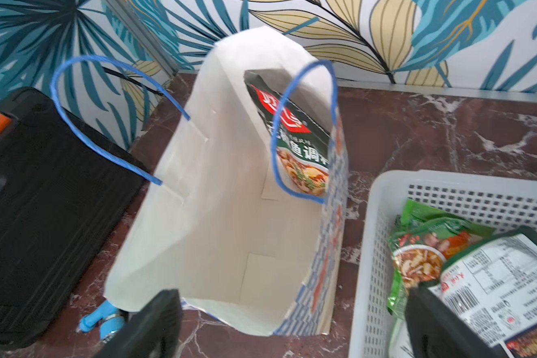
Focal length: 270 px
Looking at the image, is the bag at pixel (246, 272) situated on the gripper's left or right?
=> Left
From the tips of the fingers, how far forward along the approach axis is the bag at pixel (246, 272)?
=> 267 millimetres
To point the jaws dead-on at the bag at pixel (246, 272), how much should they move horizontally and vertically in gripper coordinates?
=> 81 millimetres to the left; 304 millimetres down
